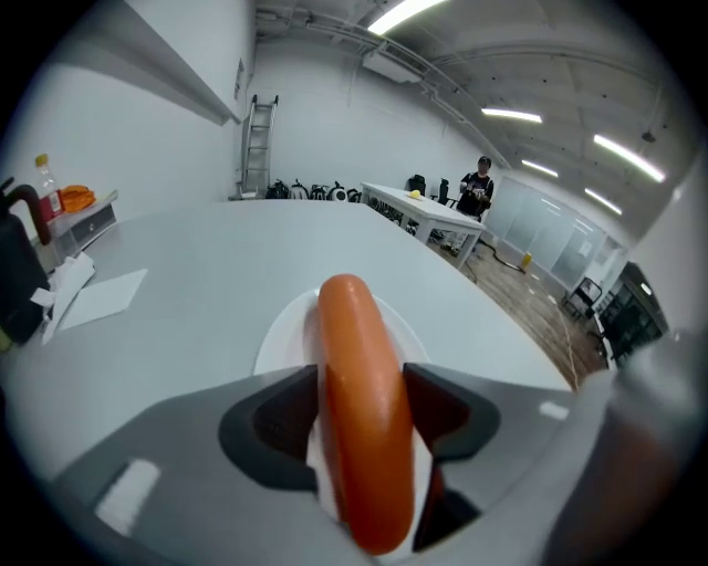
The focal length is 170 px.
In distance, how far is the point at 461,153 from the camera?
11.630 feet

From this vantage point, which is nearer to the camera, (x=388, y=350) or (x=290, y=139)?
(x=388, y=350)

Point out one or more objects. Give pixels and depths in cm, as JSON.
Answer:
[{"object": "sausage", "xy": [360, 387], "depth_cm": 7.3}, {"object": "plate", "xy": [281, 338], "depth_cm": 11.0}]

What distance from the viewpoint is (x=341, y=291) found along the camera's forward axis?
112 millimetres

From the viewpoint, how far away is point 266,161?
2213 millimetres

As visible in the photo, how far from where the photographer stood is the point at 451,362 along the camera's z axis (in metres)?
0.138

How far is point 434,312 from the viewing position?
7.49 inches

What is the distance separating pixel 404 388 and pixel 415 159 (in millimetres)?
4577

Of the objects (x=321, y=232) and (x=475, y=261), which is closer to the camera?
(x=321, y=232)

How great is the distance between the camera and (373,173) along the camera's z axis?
315.7 centimetres

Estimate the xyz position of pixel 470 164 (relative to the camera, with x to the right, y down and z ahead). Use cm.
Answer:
(349.2, -366.9, 388.3)

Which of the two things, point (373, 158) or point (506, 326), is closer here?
point (506, 326)

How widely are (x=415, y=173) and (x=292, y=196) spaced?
9.816ft

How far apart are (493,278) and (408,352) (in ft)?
9.630

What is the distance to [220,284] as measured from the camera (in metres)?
0.153

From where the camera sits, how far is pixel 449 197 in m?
4.387

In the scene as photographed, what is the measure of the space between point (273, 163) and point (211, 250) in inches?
124.38

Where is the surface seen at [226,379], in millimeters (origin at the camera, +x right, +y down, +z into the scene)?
(-91, 68, 89)
